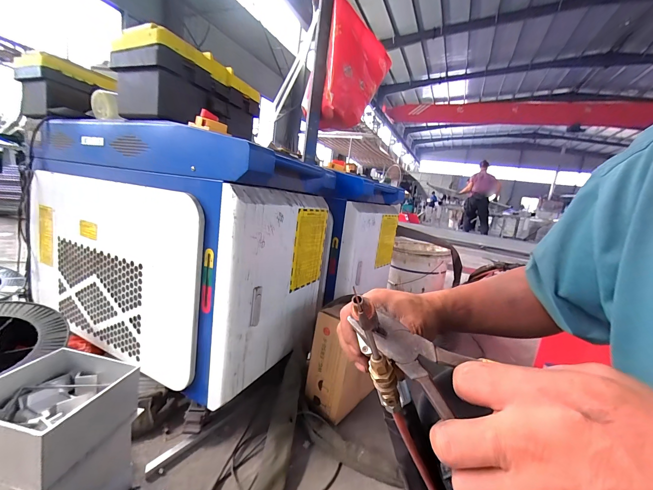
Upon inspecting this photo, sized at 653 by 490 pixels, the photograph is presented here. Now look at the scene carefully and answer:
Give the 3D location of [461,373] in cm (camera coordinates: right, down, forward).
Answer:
(9.4, 8.9, 19.6)

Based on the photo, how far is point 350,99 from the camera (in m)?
0.98

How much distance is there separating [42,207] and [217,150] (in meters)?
0.69

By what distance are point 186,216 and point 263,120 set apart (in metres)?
0.78

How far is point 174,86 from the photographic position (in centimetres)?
65.5

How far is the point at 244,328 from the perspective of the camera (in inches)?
23.82

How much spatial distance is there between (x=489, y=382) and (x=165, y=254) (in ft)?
2.12

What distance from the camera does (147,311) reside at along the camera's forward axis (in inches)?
26.42

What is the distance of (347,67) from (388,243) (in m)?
0.70

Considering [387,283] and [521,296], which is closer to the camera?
[521,296]

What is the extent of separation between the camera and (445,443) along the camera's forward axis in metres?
0.17

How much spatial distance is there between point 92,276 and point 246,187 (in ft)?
1.75

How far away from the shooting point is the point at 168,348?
64.6 centimetres

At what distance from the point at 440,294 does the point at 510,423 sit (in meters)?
0.20

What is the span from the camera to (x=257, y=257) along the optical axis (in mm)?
609

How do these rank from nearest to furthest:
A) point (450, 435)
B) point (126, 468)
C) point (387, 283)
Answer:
1. point (450, 435)
2. point (126, 468)
3. point (387, 283)

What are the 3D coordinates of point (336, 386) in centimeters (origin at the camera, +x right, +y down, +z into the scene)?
(2.5, 36.3, 72.5)

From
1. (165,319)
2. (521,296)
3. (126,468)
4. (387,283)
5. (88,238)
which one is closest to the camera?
(521,296)

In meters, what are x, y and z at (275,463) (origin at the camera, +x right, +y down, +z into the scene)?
(-0.103, 0.442, 0.571)

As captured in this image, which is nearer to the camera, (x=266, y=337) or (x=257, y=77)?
(x=266, y=337)

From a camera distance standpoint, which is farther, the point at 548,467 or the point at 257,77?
the point at 257,77

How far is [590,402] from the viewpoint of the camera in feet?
0.49

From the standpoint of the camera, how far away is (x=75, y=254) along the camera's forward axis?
0.79 m
